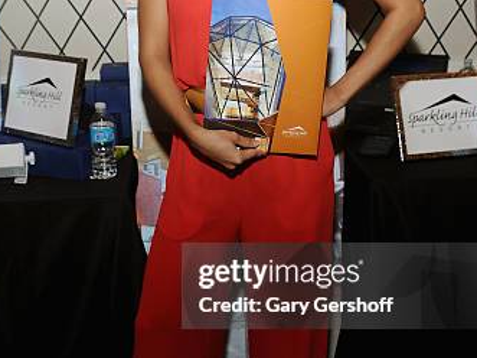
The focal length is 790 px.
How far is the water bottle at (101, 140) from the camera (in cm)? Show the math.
Edges: (102, 102), (103, 179)
Actual size ≈ 19.0 cm
Size in the image = √((103 - 102)² + (179 - 102)²) = 77 px
Depth = focal length · actual size / size in the image = 790 · 19.0 / 77 = 194.9 cm
